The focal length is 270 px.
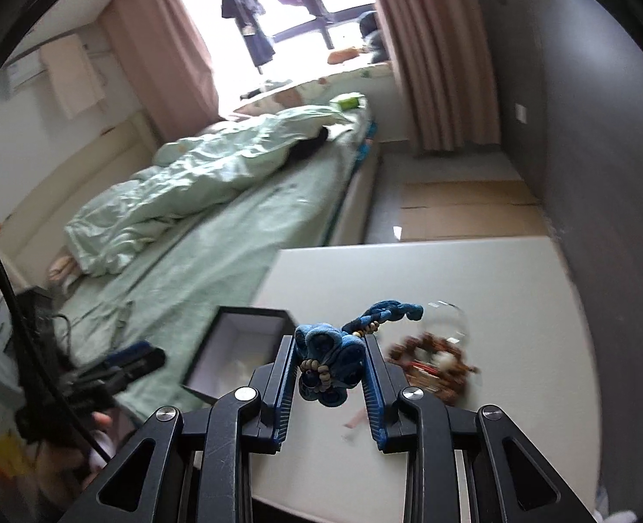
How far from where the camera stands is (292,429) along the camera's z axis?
9.21 inches

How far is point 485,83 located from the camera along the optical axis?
1069 millimetres

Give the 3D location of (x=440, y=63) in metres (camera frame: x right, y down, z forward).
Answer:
(0.649, -1.110, 1.071)

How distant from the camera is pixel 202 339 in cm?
28.7

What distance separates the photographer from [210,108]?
5.259 feet

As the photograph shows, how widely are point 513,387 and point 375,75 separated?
1.74 metres

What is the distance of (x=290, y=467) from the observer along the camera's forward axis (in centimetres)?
20.1

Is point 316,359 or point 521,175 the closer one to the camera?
point 316,359

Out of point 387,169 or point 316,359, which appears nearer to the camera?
point 316,359

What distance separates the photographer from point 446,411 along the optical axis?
6.3 centimetres

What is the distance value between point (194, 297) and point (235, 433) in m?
0.45

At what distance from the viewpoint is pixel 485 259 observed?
1.006ft

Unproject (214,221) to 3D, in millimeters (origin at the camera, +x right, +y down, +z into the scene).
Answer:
(-293, -113, 688)

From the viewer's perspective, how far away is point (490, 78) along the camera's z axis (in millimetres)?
1033

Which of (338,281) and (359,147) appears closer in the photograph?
(338,281)

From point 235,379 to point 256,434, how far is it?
0.853 feet

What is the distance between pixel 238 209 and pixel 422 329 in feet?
1.86
